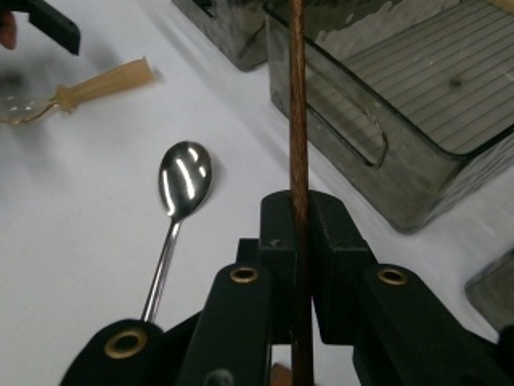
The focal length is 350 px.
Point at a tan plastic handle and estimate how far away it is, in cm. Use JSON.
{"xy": [129, 76], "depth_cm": 28.6}
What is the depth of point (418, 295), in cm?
6.2
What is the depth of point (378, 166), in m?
0.191
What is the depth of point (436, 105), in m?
0.260
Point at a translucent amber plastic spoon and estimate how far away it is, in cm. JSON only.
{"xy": [12, 110], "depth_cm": 28.6}
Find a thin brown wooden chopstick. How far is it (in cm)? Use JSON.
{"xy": [302, 333], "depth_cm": 8.0}
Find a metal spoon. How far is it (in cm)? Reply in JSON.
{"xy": [187, 161], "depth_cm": 22.7}
